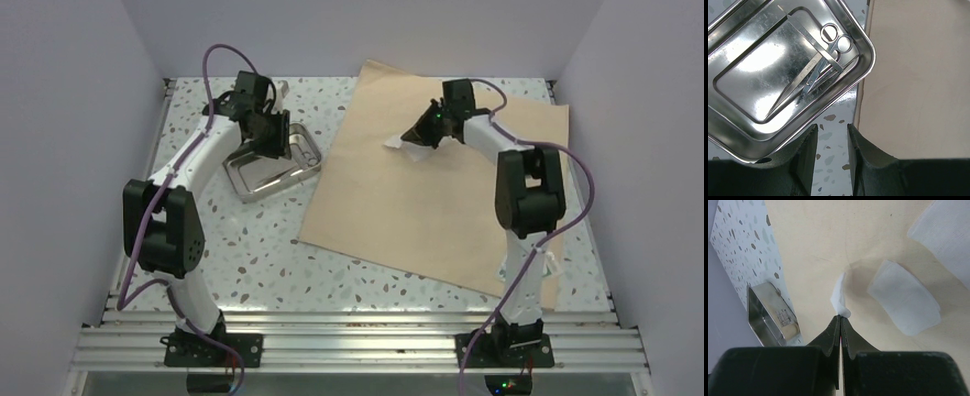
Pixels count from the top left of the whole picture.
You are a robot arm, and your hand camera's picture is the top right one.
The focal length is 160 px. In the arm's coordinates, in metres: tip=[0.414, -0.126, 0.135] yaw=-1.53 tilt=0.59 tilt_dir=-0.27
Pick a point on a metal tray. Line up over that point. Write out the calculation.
Metal tray: pixel (870, 57)
Where the gripper would land: (821, 94)
Error right in the image ≈ 0.066 m
Error up in the image ≈ 0.059 m
Image right, in the arm's axes = (cos(yaw), sin(yaw)) = (cos(-1.53), sin(-1.53)) = (0.041, -0.999)
Image up, in the arm's axes = (-sin(yaw), cos(yaw)) = (0.999, 0.041)
Move = error right · image right + error up · image up = 0.066 · (0.041, -0.999) + 0.059 · (0.999, 0.041) = (0.062, -0.064) m
New position = tip + move = (0.414, -0.126) + (0.062, -0.064) = (0.476, -0.190) m
Length of the move = √(0.062² + (-0.064)²) = 0.089 m
Lined up to begin with (within 0.02 m)? 0.089 ≥ 0.02, so no
